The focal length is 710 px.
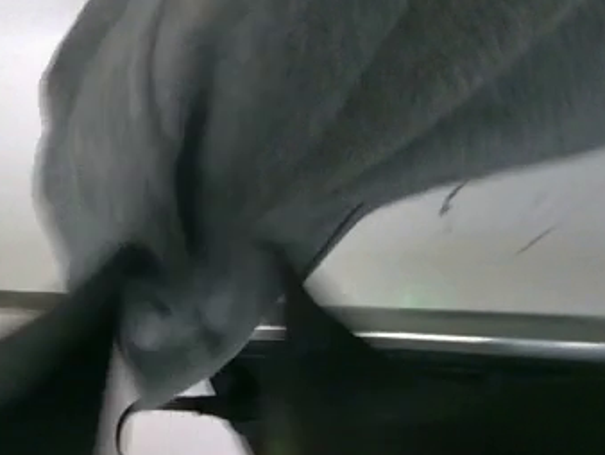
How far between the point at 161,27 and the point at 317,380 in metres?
0.12

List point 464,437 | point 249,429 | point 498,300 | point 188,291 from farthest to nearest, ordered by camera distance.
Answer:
point 249,429 → point 498,300 → point 188,291 → point 464,437

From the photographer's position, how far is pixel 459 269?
0.29 metres

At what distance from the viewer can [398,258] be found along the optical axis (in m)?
0.29

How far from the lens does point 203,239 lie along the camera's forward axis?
0.14 m

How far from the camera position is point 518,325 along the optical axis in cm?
29.8

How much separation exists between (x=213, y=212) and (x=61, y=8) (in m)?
0.14

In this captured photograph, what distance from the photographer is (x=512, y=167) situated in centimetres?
23.9

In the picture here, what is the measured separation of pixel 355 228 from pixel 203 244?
14.8 centimetres

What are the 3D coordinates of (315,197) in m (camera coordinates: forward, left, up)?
(0.196, -0.003, 0.008)

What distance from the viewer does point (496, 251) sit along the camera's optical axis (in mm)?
276

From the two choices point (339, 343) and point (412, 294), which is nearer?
point (339, 343)

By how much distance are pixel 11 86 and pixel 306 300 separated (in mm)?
220

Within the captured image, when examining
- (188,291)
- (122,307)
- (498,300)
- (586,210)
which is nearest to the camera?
(122,307)

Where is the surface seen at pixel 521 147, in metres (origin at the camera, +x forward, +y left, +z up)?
(0.215, -0.065, 0.024)

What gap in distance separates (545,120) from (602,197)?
0.06 meters

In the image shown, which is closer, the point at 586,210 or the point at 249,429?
the point at 586,210

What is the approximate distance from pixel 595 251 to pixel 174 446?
10.78 inches

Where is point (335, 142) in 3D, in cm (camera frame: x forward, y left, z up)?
(19.4, -0.9, 2.3)

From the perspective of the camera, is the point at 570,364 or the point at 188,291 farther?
the point at 570,364

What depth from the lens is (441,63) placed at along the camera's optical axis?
0.19 m

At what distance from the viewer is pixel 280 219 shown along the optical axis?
0.17 meters

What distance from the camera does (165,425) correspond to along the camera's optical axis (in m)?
0.41
